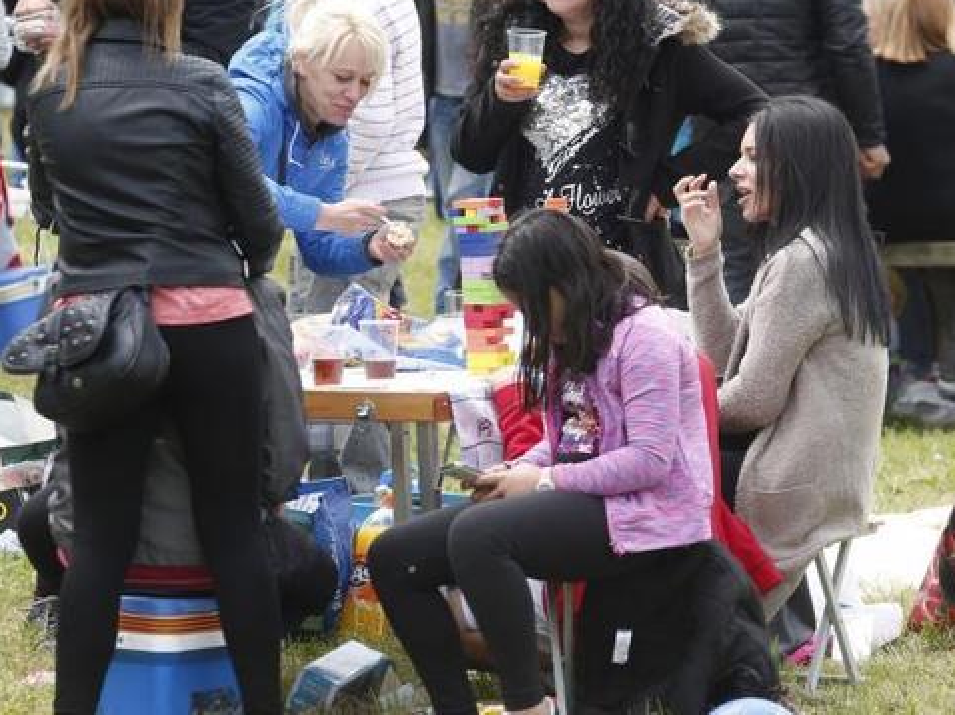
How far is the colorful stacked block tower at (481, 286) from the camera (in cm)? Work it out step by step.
Endpoints: (478, 198), (490, 374)
Real size ≈ 38.0 cm
Size in pixels = √((490 − 478)² + (374 − 198)²) = 176 px
Focal length ≈ 4640 px
Distance from the camera = focal length × real size ÷ size in pixels = 4640 × 38.0 ÷ 176 = 1001.8 cm
